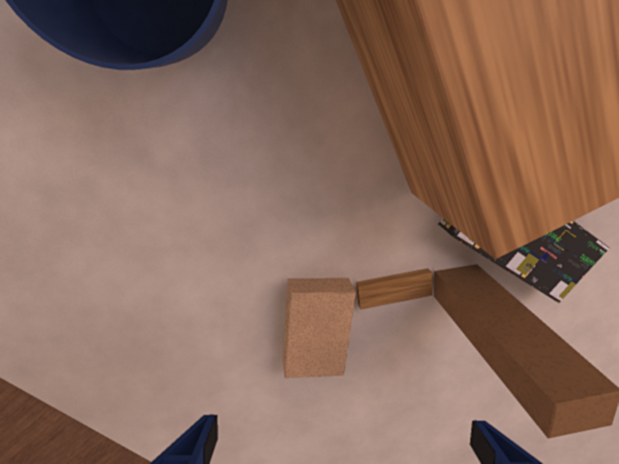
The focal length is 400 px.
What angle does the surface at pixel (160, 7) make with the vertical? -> 90°
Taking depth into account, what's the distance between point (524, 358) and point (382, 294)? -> 113 millimetres
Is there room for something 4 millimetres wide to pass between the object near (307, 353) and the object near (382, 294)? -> yes
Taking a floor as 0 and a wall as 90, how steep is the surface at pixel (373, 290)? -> 0°
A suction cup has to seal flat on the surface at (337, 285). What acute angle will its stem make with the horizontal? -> 0°
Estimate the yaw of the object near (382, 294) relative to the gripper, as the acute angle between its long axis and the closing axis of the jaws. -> 9°
